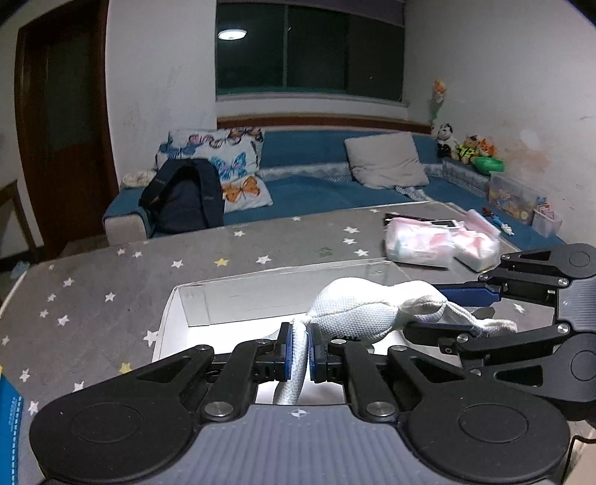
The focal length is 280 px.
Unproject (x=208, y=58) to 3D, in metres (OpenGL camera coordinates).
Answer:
(-0.622, 1.383, -1.425)

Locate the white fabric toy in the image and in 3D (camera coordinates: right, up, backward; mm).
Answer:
(358, 317), at (35, -34, -163)

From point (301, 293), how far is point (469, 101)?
2527 millimetres

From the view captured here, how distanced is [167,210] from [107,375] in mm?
1056

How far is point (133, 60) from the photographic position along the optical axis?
4.022 feet

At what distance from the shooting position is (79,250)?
68.26 inches

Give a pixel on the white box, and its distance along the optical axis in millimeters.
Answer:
[175, 317], 291 millimeters

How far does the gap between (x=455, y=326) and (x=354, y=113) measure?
273.0cm

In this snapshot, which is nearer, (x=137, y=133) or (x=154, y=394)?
(x=154, y=394)

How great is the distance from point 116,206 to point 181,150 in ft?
1.84

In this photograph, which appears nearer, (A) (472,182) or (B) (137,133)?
(B) (137,133)

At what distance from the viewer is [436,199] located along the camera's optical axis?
1.71 metres

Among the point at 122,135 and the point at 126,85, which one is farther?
the point at 122,135

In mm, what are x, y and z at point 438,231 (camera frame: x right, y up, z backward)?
(253, 55, -461)

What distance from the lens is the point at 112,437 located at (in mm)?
40

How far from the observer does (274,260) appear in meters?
0.48

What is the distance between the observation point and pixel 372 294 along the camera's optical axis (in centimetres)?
16.9

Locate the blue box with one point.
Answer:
(8, 429)

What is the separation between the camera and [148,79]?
4.432 feet

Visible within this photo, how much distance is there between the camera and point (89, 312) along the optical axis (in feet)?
1.15
